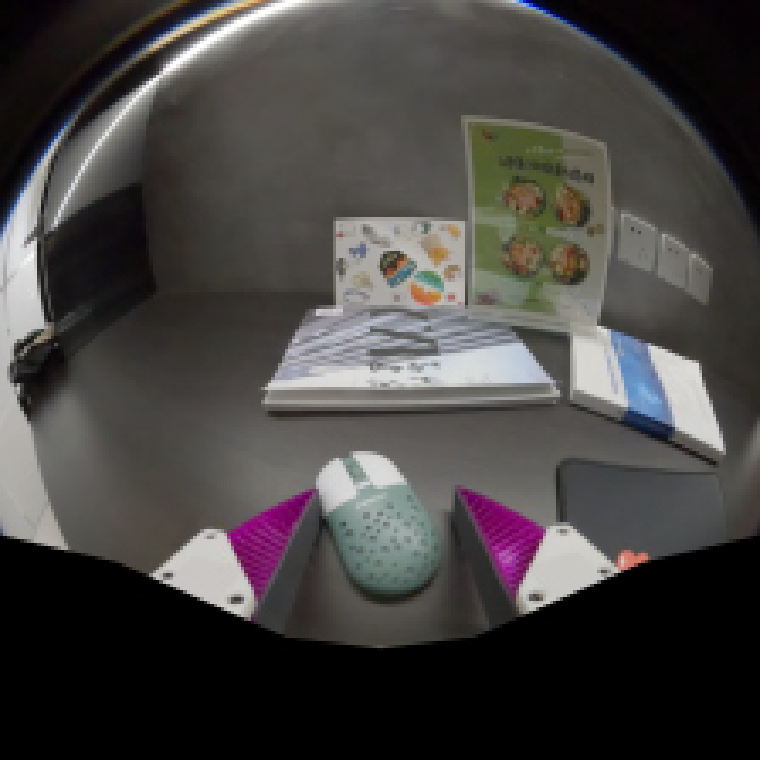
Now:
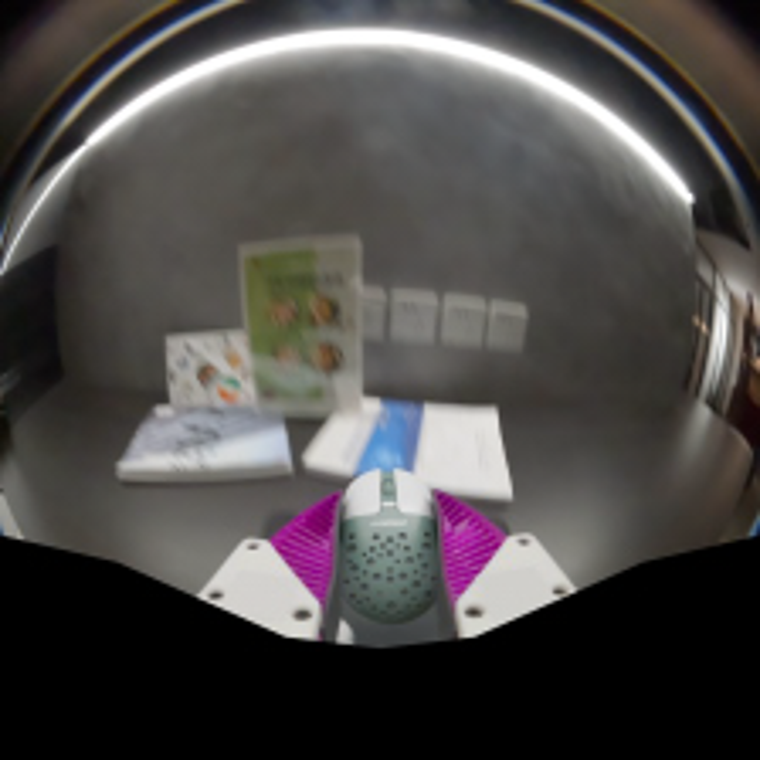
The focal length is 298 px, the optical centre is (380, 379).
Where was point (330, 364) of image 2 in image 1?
[575, 273]
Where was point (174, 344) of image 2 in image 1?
[347, 227]
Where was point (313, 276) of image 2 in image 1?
[561, 165]
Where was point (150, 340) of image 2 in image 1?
[299, 232]
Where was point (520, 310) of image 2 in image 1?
[707, 264]
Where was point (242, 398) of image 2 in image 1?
[445, 302]
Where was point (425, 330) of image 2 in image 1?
[647, 258]
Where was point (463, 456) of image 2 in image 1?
[693, 403]
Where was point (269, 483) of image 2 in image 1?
[531, 415]
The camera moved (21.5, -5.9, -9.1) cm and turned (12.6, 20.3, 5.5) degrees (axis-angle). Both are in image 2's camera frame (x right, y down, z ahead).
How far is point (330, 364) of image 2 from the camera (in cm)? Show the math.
Same point in image 1: (575, 273)
Lens distortion: too large to triangulate
Estimated depth ≈ 52.5 cm
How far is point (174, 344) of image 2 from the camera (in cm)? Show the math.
Same point in image 1: (347, 227)
Lens distortion: too large to triangulate
Estimated depth ≈ 52.3 cm
